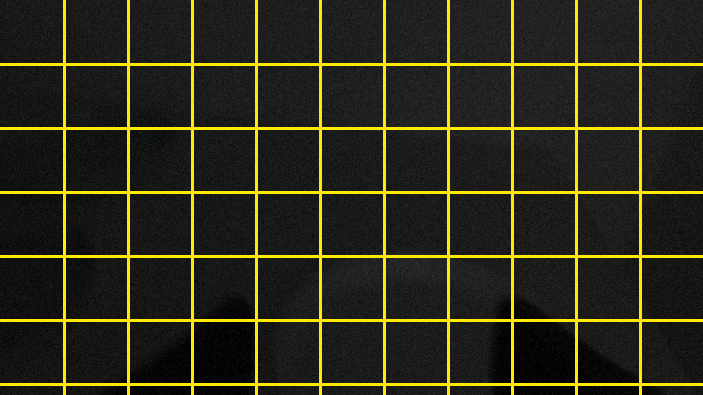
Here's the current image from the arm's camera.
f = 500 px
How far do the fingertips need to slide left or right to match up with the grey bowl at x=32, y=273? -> Probably 24.2 centimeters left.
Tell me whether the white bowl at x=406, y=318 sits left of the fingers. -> No.
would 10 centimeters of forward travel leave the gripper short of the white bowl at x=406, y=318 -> Yes.
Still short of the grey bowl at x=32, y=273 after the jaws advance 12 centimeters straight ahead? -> Yes.
